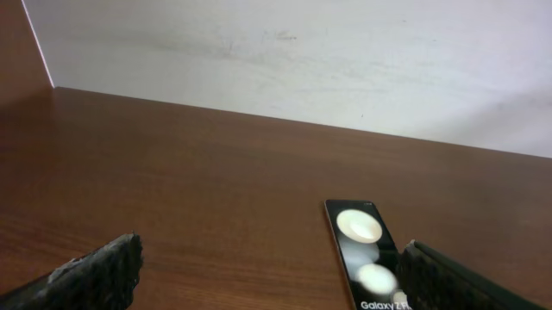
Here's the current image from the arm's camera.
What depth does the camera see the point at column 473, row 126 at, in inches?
23 inches
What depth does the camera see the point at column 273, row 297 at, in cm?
26 centimeters
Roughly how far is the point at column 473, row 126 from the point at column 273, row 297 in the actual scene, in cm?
57 centimeters
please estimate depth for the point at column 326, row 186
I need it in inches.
17 inches
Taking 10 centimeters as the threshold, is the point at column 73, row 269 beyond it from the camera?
no
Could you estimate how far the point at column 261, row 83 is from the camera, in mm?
592 millimeters
